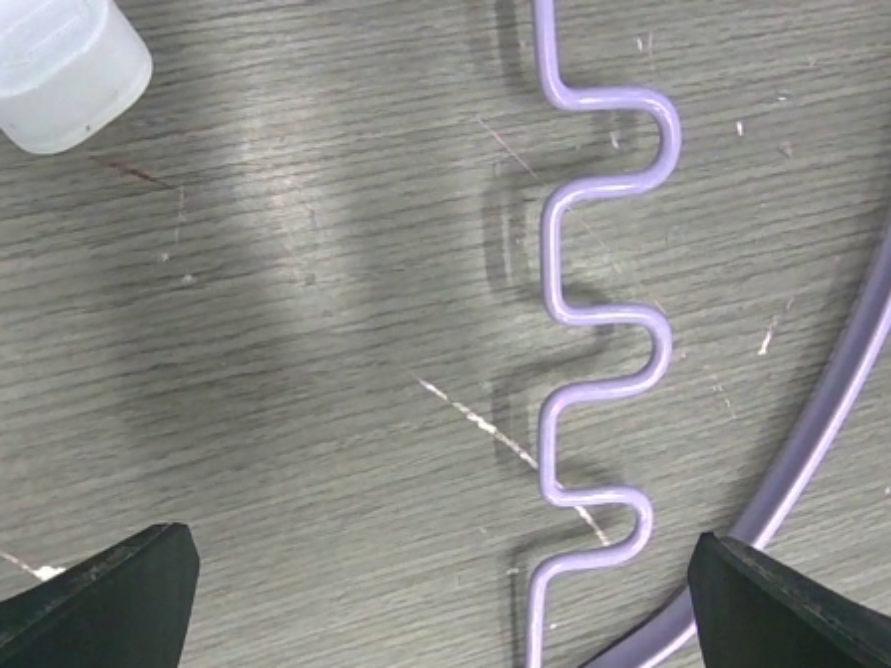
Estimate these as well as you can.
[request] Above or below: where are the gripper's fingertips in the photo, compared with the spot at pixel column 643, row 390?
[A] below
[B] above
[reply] [A]
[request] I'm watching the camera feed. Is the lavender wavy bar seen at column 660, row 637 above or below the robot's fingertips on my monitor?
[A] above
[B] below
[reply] [B]
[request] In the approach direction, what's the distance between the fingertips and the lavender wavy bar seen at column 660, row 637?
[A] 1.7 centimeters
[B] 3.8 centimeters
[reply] [B]
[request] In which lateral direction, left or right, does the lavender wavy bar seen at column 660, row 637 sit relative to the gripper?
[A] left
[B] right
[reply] [B]
